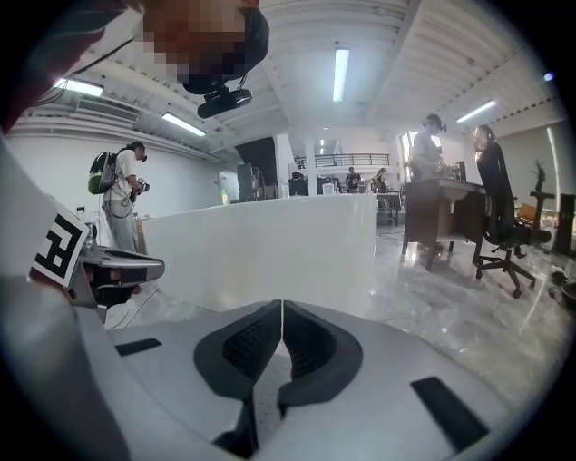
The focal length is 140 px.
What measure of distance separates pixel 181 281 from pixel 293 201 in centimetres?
80.2

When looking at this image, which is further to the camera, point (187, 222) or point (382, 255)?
point (382, 255)

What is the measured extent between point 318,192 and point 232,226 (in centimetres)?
331.0

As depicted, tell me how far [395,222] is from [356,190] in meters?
1.950

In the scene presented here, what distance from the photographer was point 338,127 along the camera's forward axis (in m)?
3.087

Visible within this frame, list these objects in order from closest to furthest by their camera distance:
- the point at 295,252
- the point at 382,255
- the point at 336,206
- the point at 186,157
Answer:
the point at 336,206 < the point at 295,252 < the point at 382,255 < the point at 186,157

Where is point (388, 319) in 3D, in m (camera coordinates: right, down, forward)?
(0.487, 0.425, 0.505)

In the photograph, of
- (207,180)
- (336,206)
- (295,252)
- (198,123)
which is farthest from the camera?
(207,180)

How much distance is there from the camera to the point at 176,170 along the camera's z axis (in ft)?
10.329

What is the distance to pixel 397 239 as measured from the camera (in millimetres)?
1807

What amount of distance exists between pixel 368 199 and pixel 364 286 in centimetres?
31.7

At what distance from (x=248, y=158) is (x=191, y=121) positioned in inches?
85.97

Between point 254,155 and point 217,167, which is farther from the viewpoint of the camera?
point 217,167

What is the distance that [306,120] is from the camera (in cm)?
305.6

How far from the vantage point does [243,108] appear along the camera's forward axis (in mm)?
2390

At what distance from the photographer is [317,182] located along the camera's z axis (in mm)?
3415

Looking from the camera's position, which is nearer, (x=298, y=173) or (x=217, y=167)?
(x=298, y=173)

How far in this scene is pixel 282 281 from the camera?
509mm

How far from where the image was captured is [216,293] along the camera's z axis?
61.0 cm

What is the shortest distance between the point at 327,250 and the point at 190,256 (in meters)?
0.643

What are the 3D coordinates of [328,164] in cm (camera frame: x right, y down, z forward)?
(223.1, -358.9, 697.8)

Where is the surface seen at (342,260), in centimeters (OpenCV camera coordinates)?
(18.6, 10.3, 44.8)

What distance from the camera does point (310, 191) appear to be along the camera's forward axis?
10.983ft
